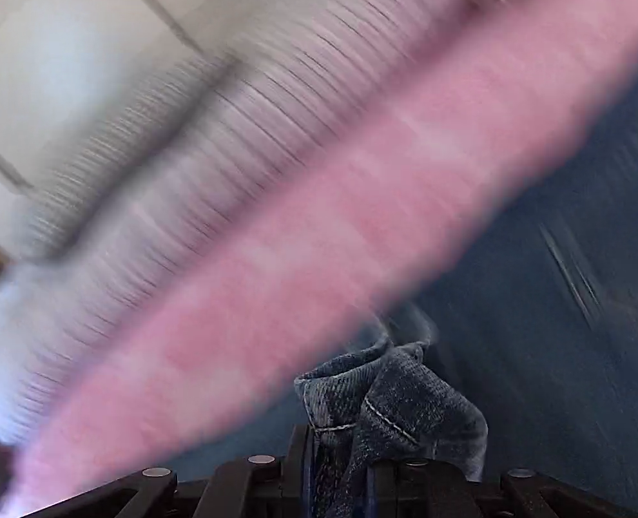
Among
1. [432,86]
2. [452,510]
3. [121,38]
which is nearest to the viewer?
[452,510]

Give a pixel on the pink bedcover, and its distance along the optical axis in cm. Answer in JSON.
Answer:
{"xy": [272, 238], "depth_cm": 45.3}

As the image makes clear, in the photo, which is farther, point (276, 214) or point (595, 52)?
point (276, 214)

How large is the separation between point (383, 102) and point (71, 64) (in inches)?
67.76

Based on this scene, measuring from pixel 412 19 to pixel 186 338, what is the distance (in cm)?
43.4

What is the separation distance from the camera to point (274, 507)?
8.3 cm

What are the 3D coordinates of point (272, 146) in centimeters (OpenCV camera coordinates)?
(-5.1, -12.5, 52.1)

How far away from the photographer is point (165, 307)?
49.3 centimetres

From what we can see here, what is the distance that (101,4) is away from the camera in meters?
1.60

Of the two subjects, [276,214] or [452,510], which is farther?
[276,214]

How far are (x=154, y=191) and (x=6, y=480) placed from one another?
0.45 m

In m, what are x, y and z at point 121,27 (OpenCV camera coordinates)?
(-0.784, -0.956, 1.665)

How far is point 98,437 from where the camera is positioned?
0.44 m

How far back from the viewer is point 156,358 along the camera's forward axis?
0.46 meters

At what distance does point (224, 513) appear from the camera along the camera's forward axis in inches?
2.70

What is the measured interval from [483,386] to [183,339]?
0.33 meters

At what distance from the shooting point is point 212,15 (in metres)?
1.72

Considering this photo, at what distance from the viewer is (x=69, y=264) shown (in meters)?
0.54
